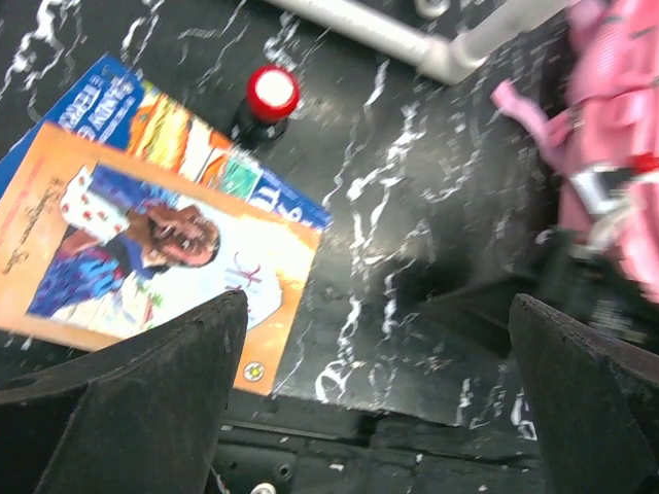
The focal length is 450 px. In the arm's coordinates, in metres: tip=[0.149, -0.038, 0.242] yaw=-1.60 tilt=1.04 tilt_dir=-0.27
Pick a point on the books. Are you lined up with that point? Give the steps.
Books: at (141, 248)
Where the gripper would land if it went straight down: (276, 303)
Gap right in the image ~ -0.091 m
Gap up in the image ~ 0.036 m
Image right, in the arm's axes = (cos(yaw), sin(yaw)) = (cos(-1.60), sin(-1.60)) = (-0.029, -1.000)
Image up, in the arm's axes = (-sin(yaw), cos(yaw)) = (1.000, -0.029)
Move = gap right * image right + gap up * image up = -0.091 * (-0.029, -1.000) + 0.036 * (1.000, -0.029) = (0.039, 0.090) m
Target = tip + move = (0.149, -0.038) + (0.039, 0.090) = (0.188, 0.052) m
Distance to move = sqrt(0.039**2 + 0.090**2) = 0.098 m
Lined up (within 0.02 m)? 0.098 >= 0.02, so no
